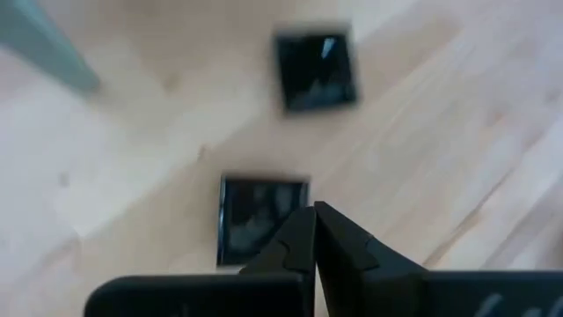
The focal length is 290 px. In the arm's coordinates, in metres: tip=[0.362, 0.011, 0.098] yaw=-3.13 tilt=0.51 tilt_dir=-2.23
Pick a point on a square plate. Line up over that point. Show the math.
Square plate: pixel (255, 216)
Where the gripper would land: (256, 195)
Gap right in the image: about 0.000 m
Gap up in the image: about -0.014 m
Image right, in the arm's axes = (cos(yaw), sin(yaw)) = (cos(-3.13), sin(-3.13)) = (-1.000, -0.012)
Image up, in the arm's axes = (-sin(yaw), cos(yaw)) = (0.012, -1.000)
Move = gap right * image right + gap up * image up = 0.000 * (-1.000, -0.012) + (-0.014) * (0.012, -1.000) = (0.000, 0.014) m
Target = tip + move = (0.362, 0.011) + (0.000, 0.014) = (0.362, 0.025) m
Distance to move = sqrt(0.000^2 + 0.014^2) = 0.014 m
Lined up already (within 0.02 m)? 0.014 < 0.02, so yes
